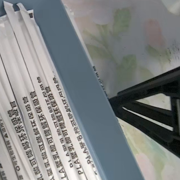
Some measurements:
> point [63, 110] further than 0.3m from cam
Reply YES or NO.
NO.
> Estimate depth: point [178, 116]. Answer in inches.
Roughly 7.1in.
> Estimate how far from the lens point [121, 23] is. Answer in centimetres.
Roughly 29.8cm.
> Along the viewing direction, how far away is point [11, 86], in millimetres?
Roughly 168mm.
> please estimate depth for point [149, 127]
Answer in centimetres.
Roughly 20.0cm.
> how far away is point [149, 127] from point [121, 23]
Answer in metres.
Roughly 0.153m.
